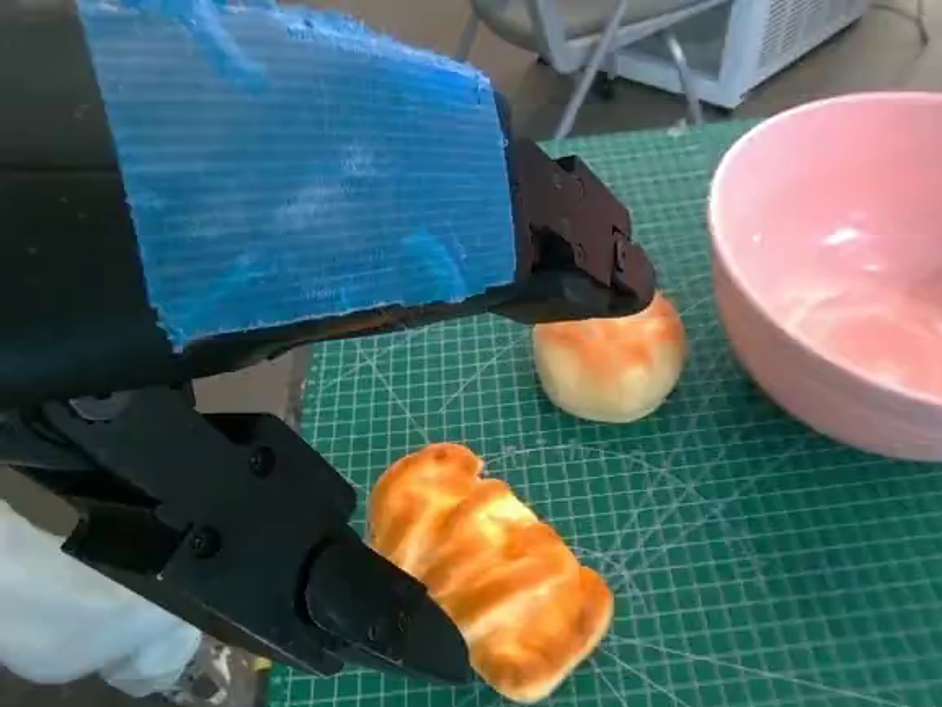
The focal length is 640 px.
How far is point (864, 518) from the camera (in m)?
0.285
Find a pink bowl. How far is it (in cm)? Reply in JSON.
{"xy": [890, 270], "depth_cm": 34.9}
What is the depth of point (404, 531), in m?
0.254
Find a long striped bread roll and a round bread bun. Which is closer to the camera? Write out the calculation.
Long striped bread roll: at (490, 569), depth ≈ 24.0 cm
Round bread bun: at (613, 364), depth ≈ 29.5 cm
Compare the depths: 24.0 < 29.5
Answer: long striped bread roll
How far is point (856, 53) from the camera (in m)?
1.633
